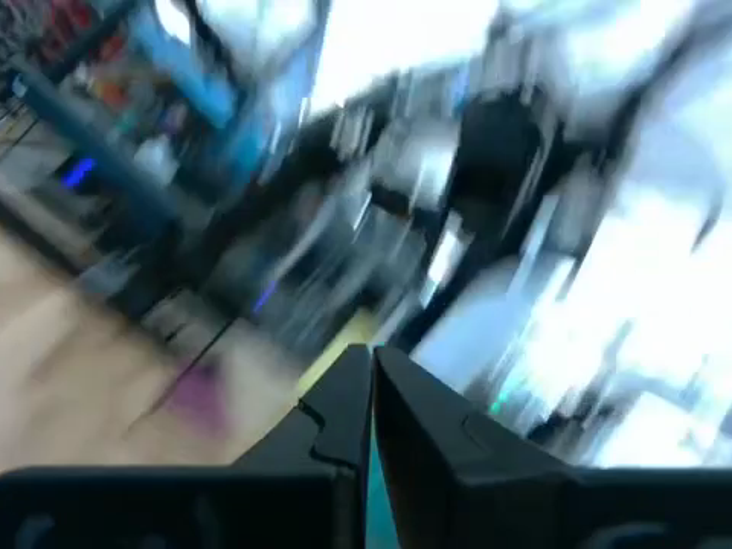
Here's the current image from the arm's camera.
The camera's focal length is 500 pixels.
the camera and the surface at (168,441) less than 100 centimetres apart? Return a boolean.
true
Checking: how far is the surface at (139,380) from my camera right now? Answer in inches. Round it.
22
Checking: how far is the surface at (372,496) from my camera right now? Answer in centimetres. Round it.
34
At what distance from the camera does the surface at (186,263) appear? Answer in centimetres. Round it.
68
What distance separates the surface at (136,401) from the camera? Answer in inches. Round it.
21
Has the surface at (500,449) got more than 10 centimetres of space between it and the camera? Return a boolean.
false
